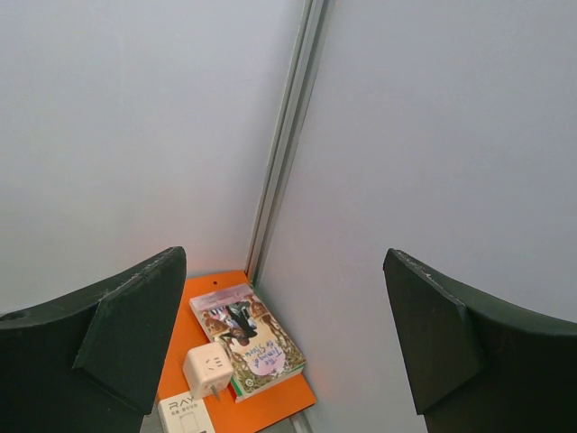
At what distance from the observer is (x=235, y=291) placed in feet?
2.276

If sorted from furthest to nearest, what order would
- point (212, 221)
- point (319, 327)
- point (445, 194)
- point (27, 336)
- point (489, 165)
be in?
point (212, 221), point (319, 327), point (445, 194), point (489, 165), point (27, 336)

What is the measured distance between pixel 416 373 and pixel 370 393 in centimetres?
41.1

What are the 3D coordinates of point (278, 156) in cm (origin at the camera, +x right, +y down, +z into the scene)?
(-2.1, -10.4, 61.9)

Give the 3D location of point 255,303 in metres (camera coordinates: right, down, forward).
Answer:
(-0.067, 0.170, 0.688)

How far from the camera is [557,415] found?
2.27 inches

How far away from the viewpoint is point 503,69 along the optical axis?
11.92 inches

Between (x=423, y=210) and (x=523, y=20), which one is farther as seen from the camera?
(x=423, y=210)

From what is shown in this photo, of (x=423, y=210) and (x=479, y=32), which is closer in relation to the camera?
(x=479, y=32)

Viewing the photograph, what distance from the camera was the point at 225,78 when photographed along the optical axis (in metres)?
0.514

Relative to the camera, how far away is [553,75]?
272 millimetres

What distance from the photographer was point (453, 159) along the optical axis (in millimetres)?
348

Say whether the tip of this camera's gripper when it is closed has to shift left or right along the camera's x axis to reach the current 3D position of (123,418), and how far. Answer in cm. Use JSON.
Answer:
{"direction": "left", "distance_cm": 4.4}

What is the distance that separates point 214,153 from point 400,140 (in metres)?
0.308

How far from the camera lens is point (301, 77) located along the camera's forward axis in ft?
1.786

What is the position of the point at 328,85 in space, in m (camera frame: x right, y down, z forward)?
(0.057, -0.191, 0.514)

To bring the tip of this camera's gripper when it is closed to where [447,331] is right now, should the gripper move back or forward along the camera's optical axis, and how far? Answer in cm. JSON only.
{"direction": "back", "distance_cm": 6.0}

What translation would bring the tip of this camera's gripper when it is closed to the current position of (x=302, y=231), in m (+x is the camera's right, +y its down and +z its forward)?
(0.024, 0.008, 0.453)

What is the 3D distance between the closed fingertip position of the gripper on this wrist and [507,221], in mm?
250

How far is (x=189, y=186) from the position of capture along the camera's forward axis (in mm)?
598

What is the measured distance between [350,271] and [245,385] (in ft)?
0.804

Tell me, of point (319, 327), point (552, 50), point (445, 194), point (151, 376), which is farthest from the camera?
point (319, 327)

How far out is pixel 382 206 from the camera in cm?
43.5

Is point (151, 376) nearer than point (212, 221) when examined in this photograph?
Yes

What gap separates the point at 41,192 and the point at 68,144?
8.6cm

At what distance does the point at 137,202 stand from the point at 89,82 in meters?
0.197

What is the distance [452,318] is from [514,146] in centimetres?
27.3
